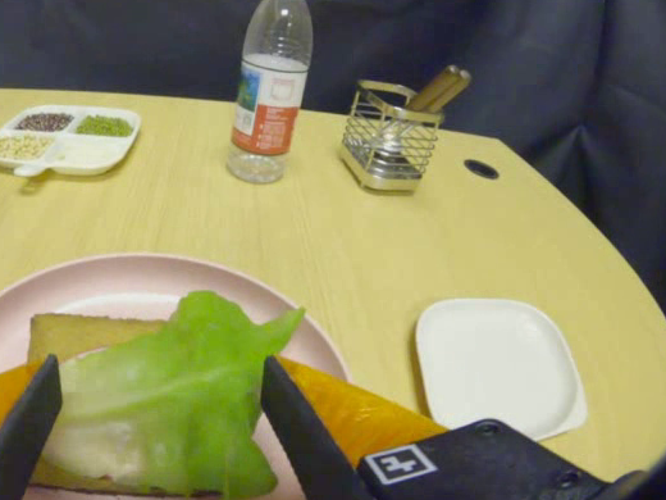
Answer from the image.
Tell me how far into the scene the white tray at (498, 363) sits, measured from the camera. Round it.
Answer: 0.28 metres.
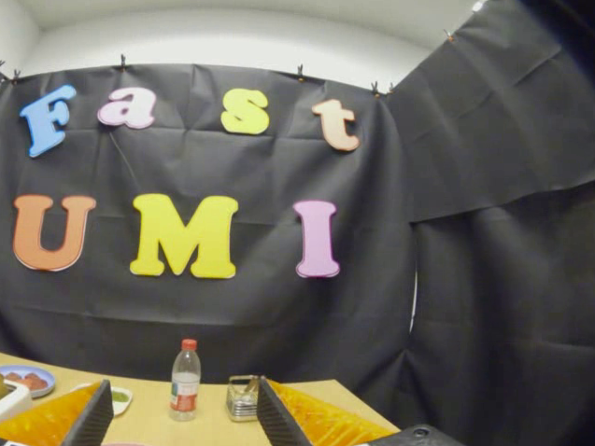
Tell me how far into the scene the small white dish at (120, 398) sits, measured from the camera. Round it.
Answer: 0.50 metres.
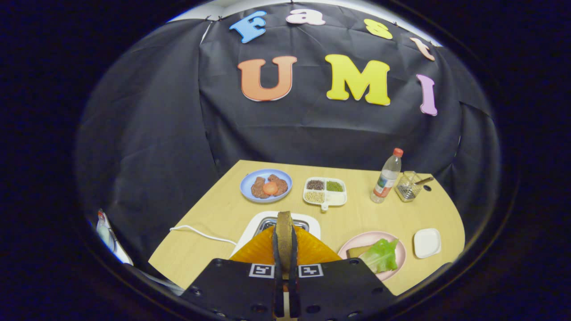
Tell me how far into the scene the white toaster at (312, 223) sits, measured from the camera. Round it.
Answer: 0.22 metres.
